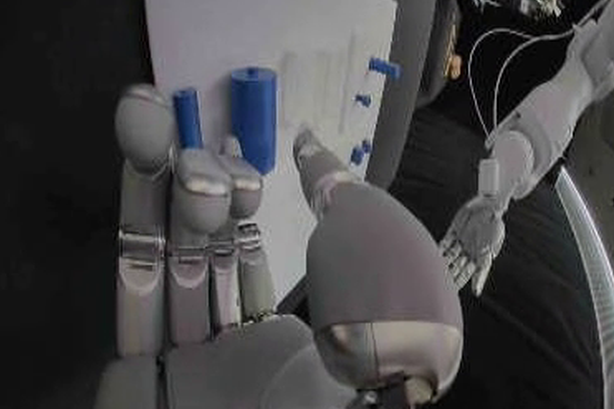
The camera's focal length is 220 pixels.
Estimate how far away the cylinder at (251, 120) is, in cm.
14.5
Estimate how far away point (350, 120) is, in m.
0.302
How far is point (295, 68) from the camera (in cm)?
19.0
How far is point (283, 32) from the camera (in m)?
0.165
